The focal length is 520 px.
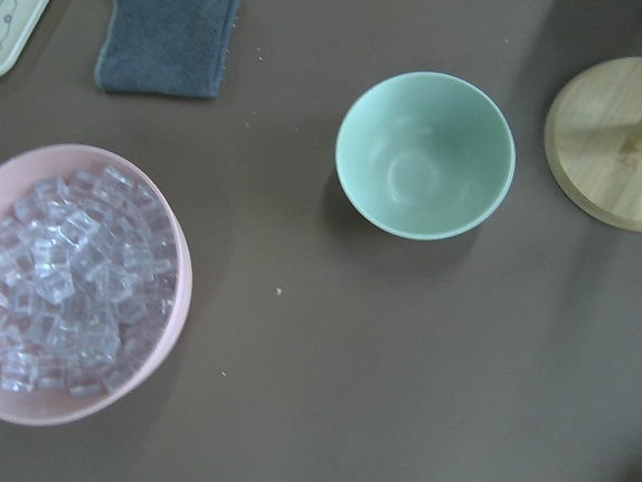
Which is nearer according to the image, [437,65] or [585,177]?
[585,177]

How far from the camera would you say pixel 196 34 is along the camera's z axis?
49.9cm

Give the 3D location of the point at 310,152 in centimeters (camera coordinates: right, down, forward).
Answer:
(-1.0, -8.0, 47.0)

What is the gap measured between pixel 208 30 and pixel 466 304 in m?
0.348

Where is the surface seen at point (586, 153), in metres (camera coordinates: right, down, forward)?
(0.219, -0.072, 0.426)

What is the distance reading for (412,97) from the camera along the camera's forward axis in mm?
424

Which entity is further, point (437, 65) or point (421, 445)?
point (437, 65)

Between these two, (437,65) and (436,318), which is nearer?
(436,318)

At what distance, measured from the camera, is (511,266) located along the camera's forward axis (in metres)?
0.425

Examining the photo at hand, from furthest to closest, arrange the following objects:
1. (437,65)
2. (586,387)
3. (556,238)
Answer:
(437,65), (556,238), (586,387)

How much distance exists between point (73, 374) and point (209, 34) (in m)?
0.326

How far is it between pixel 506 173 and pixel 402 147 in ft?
0.325

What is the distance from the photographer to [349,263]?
0.442 meters

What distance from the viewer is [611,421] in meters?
0.389

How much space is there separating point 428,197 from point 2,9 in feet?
1.612

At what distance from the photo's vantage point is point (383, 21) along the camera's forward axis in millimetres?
491

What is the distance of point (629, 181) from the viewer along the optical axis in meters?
0.416

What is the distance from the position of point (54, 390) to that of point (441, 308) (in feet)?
1.026

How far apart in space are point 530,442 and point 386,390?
0.376ft

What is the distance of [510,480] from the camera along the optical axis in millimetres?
389

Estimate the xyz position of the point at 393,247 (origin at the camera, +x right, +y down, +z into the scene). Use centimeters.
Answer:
(6.2, 0.6, 44.1)

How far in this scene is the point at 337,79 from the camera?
0.483m

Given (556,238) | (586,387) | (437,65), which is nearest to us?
(586,387)
